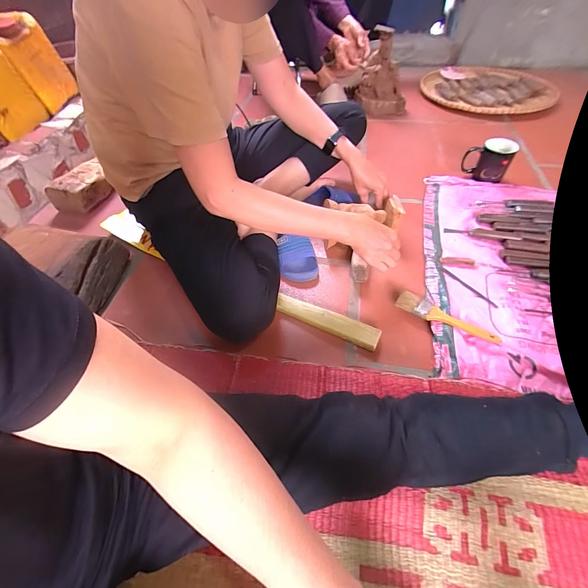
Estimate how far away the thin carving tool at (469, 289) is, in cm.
62.4
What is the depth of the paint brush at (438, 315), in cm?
57.2
